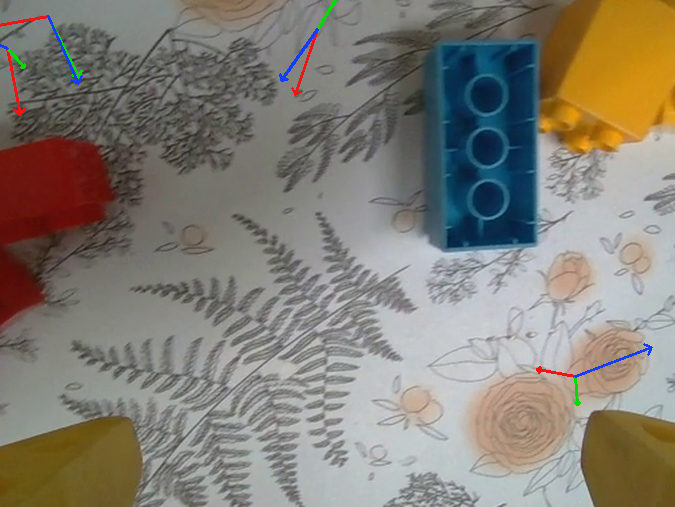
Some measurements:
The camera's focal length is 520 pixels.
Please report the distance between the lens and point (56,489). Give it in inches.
2.8 inches

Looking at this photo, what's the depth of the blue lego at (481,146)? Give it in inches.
6.5 inches

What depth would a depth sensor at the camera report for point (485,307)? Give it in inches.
7.4 inches

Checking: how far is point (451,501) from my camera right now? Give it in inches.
7.8 inches

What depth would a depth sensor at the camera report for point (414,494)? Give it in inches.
7.8 inches

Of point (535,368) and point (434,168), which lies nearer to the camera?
point (434,168)

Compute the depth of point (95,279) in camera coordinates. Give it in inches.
7.0 inches

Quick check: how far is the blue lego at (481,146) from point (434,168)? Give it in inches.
0.7 inches

